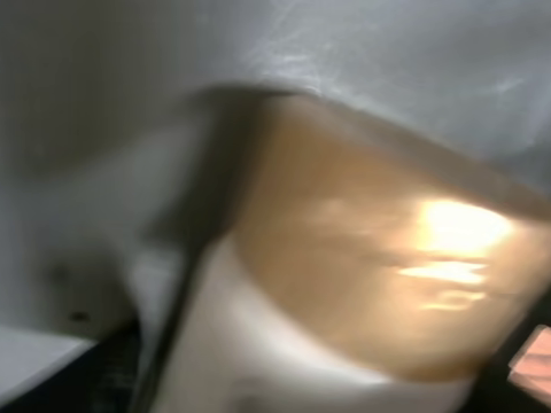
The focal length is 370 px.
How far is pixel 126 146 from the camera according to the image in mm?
79

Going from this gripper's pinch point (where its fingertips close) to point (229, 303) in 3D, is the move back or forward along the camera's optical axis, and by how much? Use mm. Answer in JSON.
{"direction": "back", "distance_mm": 21}

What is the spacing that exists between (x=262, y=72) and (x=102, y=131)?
3.5 centimetres

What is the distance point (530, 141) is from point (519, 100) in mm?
11

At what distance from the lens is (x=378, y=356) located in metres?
0.068

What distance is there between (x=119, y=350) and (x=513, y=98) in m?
0.104

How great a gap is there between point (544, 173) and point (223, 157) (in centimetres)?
8.0

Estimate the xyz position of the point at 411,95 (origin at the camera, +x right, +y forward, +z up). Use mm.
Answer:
(30, 83, 25)

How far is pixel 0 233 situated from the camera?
82mm

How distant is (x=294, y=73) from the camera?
7.8 centimetres

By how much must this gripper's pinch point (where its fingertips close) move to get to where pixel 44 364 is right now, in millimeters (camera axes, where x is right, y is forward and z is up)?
(-59, 2, -8)

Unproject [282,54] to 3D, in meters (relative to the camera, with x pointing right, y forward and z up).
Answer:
(0.001, 0.076, 0.031)

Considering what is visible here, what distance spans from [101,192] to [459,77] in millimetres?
83

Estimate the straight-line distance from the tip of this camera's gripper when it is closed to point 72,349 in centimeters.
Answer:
5.1

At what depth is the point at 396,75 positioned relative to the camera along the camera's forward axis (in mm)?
81

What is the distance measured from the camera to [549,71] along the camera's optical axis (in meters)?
0.085

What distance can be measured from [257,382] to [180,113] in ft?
0.183

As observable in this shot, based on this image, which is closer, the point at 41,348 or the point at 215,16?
the point at 215,16

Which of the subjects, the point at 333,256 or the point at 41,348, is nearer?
the point at 333,256

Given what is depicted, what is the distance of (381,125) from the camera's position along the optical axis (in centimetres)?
8.4

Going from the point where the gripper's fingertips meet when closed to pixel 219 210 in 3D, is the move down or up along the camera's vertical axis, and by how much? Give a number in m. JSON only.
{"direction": "up", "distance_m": 0.033}

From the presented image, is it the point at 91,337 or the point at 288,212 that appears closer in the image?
the point at 288,212

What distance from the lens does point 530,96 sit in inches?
3.40

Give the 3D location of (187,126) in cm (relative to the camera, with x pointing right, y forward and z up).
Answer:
(-1.9, 7.9, 1.7)

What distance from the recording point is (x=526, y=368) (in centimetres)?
17.0
